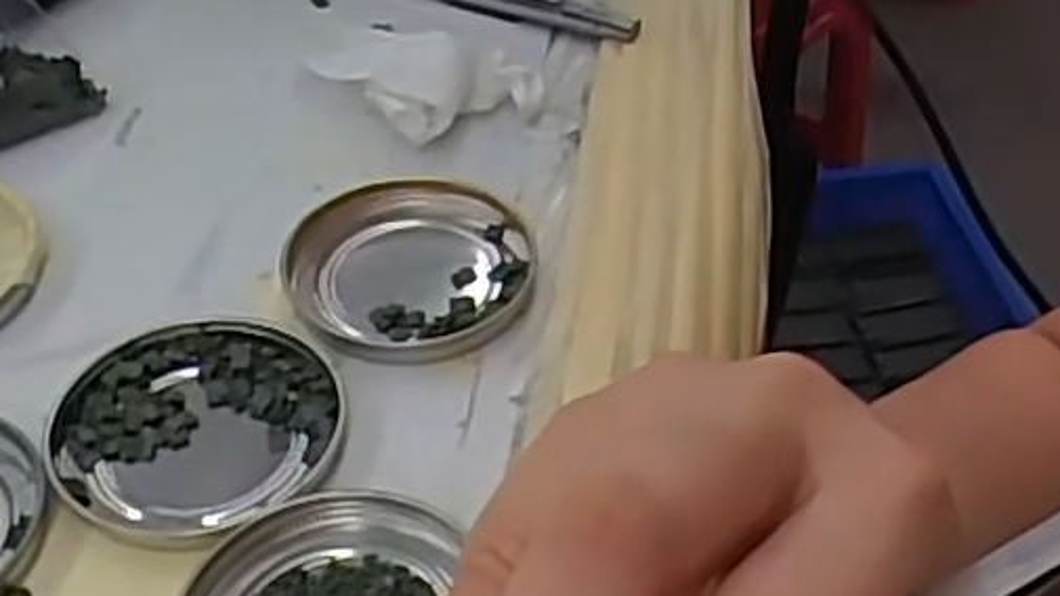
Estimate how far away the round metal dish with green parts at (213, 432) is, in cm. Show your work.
Opposite edges: (45, 432), (345, 432)
Physical size ≈ 8.5 cm
Size in pixels = 345 − 45 = 300 px
Focal length ≈ 1290 px
Distance from the camera = focal length × physical size ÷ size in pixels = 1290 × 8.5 ÷ 300 = 36.5 cm
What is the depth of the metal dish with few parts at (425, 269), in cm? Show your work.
Opposite edges: (279, 269), (537, 269)
Physical size ≈ 8.4 cm
Size in pixels = 537 − 279 = 258 px
Distance from the camera = focal length × physical size ÷ size in pixels = 1290 × 8.4 ÷ 258 = 42.0 cm
